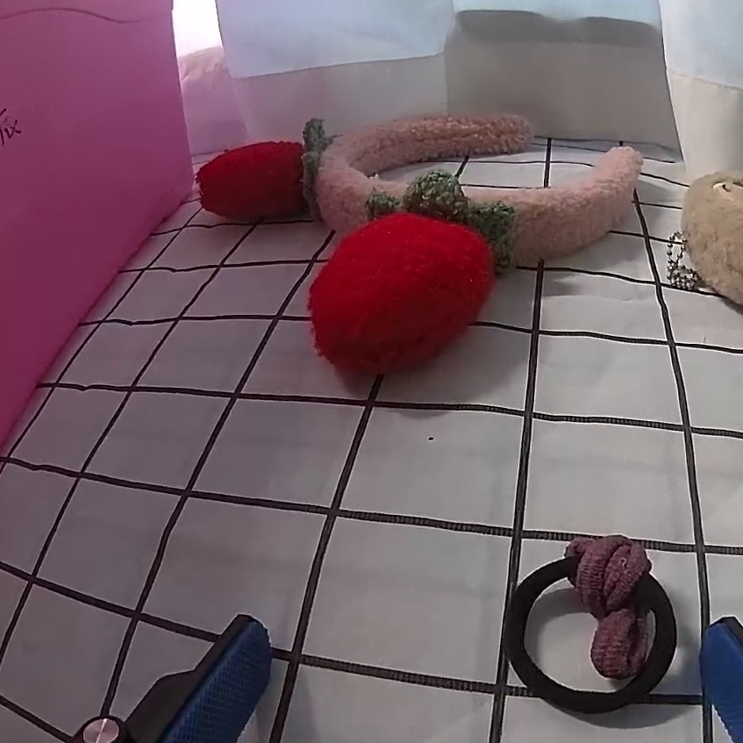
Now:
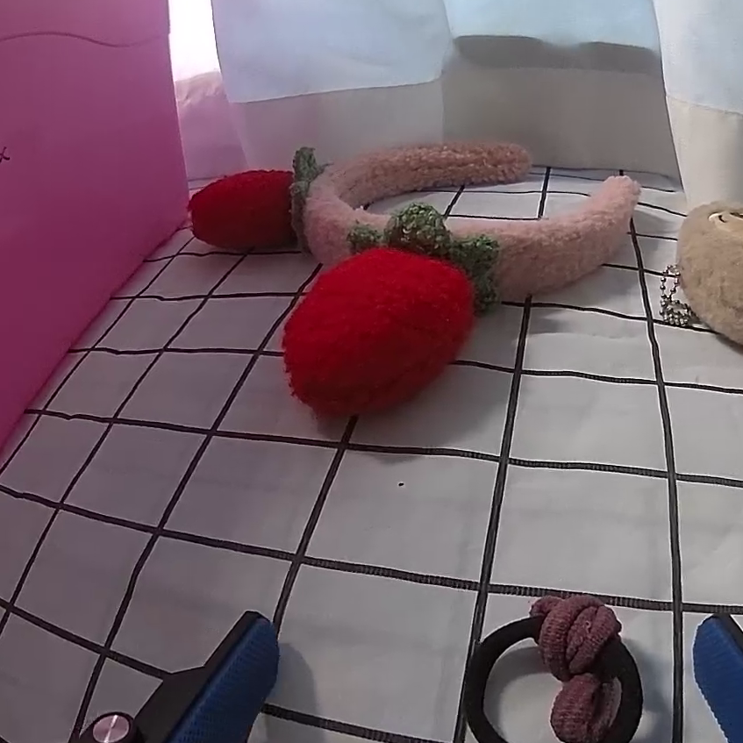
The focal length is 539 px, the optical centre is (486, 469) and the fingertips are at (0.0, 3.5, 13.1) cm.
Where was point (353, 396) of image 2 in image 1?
[381, 353]
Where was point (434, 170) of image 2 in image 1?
[440, 141]
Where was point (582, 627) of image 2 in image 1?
[618, 564]
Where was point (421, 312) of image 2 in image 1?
[447, 273]
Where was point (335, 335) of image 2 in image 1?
[365, 293]
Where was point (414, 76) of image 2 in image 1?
[418, 50]
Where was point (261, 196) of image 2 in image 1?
[273, 166]
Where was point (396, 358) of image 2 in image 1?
[425, 316]
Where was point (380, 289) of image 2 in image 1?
[406, 250]
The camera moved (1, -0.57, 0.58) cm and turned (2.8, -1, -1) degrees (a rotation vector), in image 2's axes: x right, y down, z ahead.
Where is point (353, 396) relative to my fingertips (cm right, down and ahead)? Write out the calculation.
Match in image 1: (381, 353)
Lens distortion: small
With the camera's turn undone = (381, 353) rotated by (-2.8, 1, 1) degrees = (393, 379)
Shift in x = 393 - 353 = 40 px
Pixels from centre = 393 - 486 = -93 px
Depth = (focal length * move right - pixels from centre * move ahead) / shift = (539 * 1 - (-93) * 0.58) / 40 = (539 - (-53.94)) / 40 = 592.94 / 40 = 14.8 cm
Right of the camera ~ -3.8 cm
Down from the camera ~ -2.1 cm
Offset = (right, down, depth) - fingertips = (-3.8, -2.1, 14.8) - (0.0, 3.5, 13.1) = (-3.8, -5.6, 1.7) cm
Between the fingers? no
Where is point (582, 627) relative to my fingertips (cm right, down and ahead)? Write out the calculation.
Match in image 1: (618, 564)
Lens distortion: small
With the camera's turn undone = (618, 564) rotated by (-2.8, 1, 1) degrees = (627, 594)
Shift in x = 627 - 582 = 45 px
Pixels from centre = 627 - 486 = 141 px
Depth = (focal length * move right - pixels from centre * move ahead) / shift = (539 * 1 - 141 * 0.58) / 45 = (539 - 81.78) / 45 = 457.22 / 45 = 10.2 cm
Right of the camera = (x - centre x) * depth / focal length = (582 - 486) * 10.2 / 539 = 1.8 cm
Down from the camera = (y - centre y) * depth / focal length = (627 - 469) * 10.2 / 539 = 3.0 cm
Offset = (right, down, depth) - fingertips = (1.8, 3.0, 10.2) - (0.0, 3.5, 13.1) = (1.8, -0.5, -2.9) cm
Between the fingers? maybe
